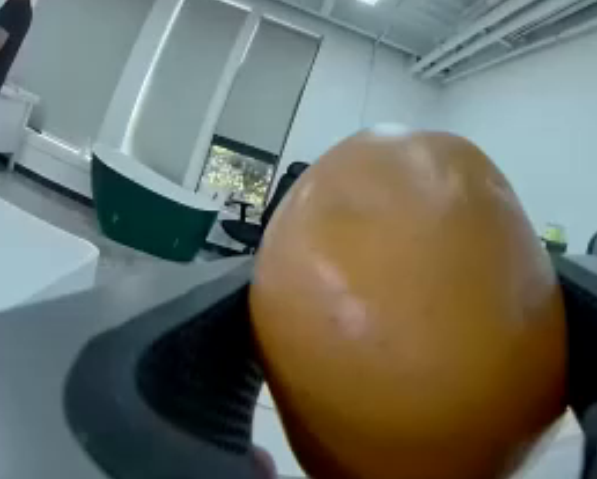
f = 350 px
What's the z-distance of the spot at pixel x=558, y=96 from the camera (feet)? 5.5 ft
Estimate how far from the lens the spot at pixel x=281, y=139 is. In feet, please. 12.2 ft
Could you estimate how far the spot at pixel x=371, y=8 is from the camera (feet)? 9.6 ft
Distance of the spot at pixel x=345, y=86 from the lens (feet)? 11.6 ft
